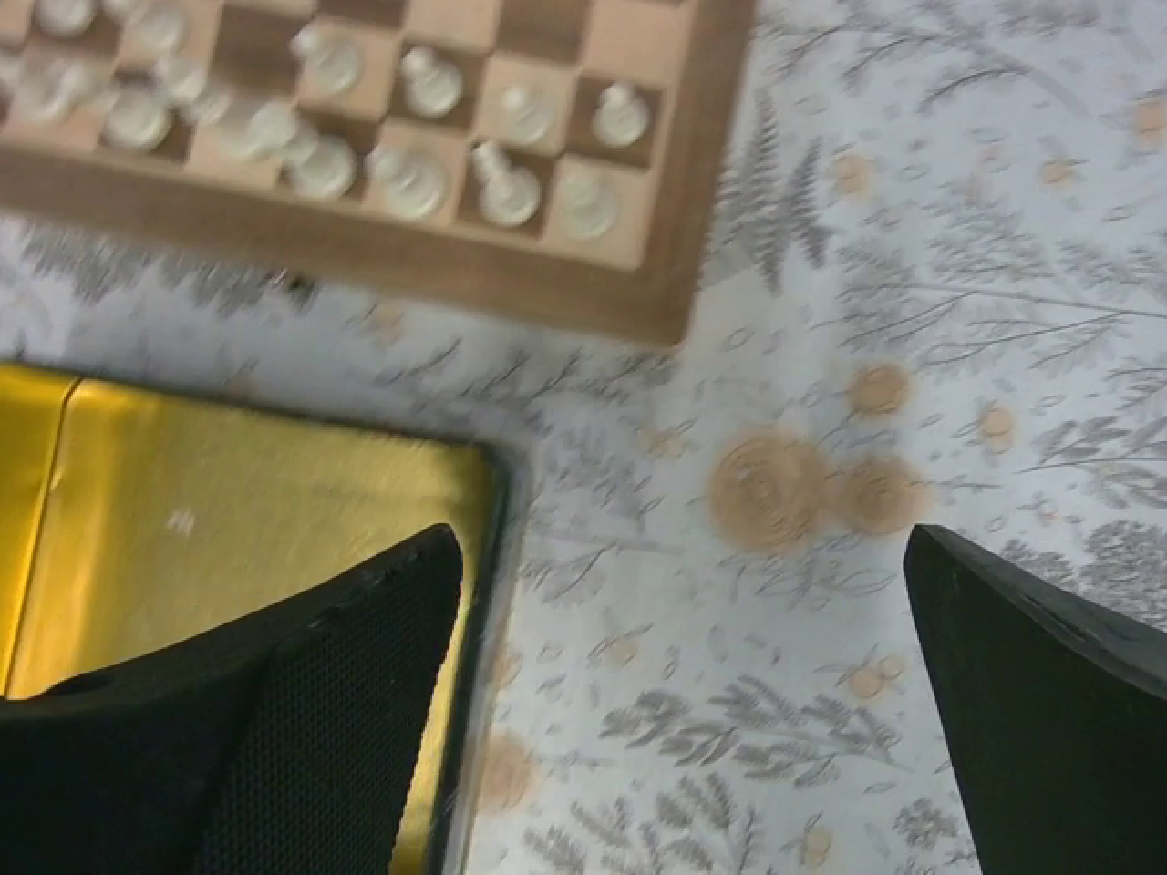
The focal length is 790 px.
Input: Tell me if the cream-white pawn near (433,77) would slide into a 1 centimetre opening without touching the sides.
Options: Yes | No
Output: No
Input: Please tell me the depth of the gold tin near (132,511) as seen from the camera.
Options: 28.0 centimetres | 50.9 centimetres
Output: 28.0 centimetres
